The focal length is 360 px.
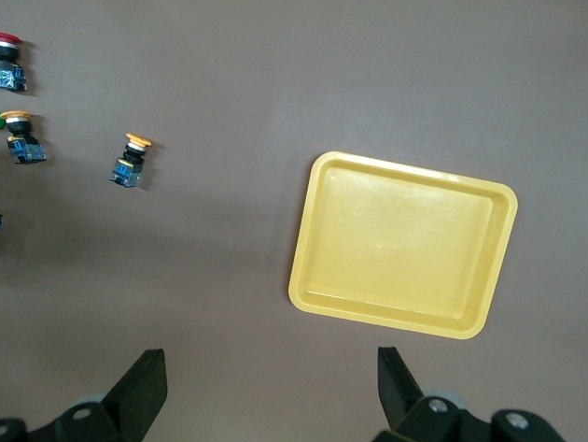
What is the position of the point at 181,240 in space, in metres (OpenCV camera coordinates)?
(-0.189, 0.033, 0.608)

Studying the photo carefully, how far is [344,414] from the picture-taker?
2.137ft

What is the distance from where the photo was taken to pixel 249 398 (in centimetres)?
64.9

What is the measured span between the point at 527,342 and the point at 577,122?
14.86 inches

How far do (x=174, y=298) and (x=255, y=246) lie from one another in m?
0.170

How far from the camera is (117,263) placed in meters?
0.615

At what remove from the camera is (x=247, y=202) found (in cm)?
59.8

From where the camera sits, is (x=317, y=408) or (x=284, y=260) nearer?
(x=284, y=260)

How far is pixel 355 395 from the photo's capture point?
0.646 metres

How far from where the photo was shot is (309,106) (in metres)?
0.574

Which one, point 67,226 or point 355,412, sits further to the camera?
point 355,412

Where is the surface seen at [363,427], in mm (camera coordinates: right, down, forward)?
(128, 378, 655)

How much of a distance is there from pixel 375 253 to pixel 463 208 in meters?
0.162

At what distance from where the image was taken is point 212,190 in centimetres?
59.5

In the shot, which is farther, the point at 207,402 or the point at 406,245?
the point at 207,402

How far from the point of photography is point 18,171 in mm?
594

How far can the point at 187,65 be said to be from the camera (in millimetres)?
567

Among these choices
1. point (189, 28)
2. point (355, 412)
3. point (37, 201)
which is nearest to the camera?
point (189, 28)

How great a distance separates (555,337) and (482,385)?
15.3 cm

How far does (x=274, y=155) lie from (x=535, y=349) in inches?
22.37

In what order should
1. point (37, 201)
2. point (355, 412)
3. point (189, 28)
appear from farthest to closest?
point (355, 412) → point (37, 201) → point (189, 28)

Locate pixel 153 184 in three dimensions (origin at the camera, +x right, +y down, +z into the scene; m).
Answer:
(-0.231, -0.060, 0.595)

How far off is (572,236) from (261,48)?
59.8 cm
